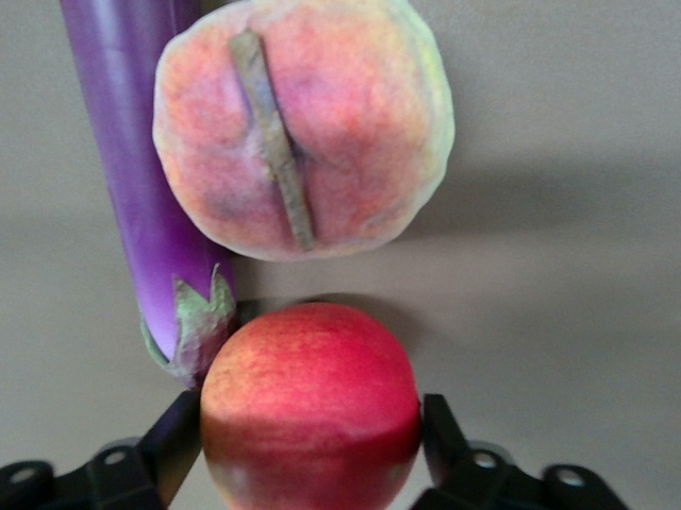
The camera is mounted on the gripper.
How far off is point (x=251, y=111) from the round red pomegranate-like fruit at (x=310, y=408)?
A) 51 mm B) 136 mm C) 83 mm D) 224 mm
-> C
Point (x=217, y=494) or the round red pomegranate-like fruit at (x=310, y=408): which one is farther away from the camera?
A) the round red pomegranate-like fruit at (x=310, y=408) B) point (x=217, y=494)
-> B
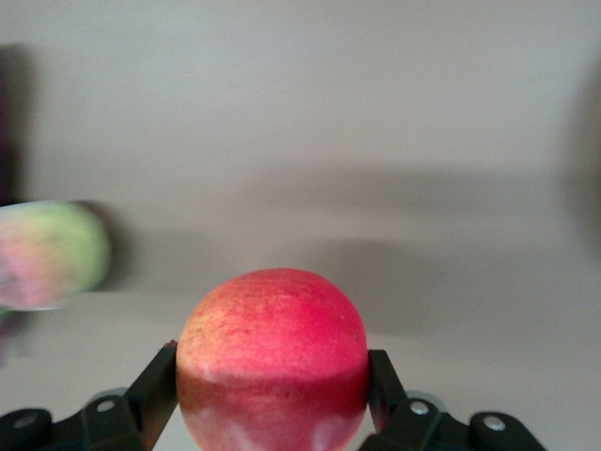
How far off is point (x=469, y=246) from point (x=25, y=44)?
A) 174 mm B) 343 mm
-> B
Point (x=236, y=390) or point (x=396, y=183): which one is farther away from the camera?
A) point (x=396, y=183) B) point (x=236, y=390)
-> A
